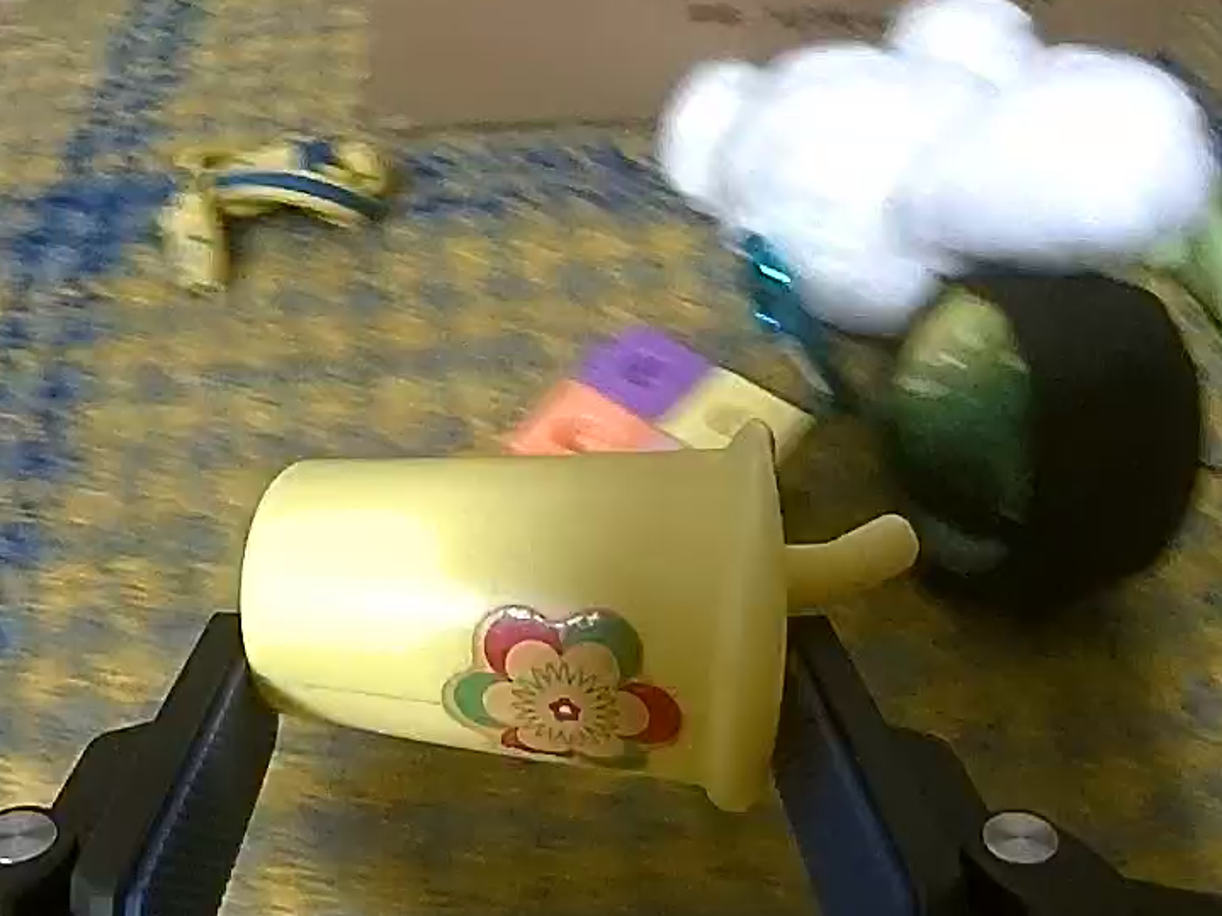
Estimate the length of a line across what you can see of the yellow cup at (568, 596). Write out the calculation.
Real size ≈ 3.1 cm
Edges: (534, 758), (600, 454)
Size in pixels = √((600 - 534)² + (758 - 454)²) = 311 px
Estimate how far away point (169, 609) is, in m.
0.18
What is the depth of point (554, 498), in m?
0.10
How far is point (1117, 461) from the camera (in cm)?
14.2
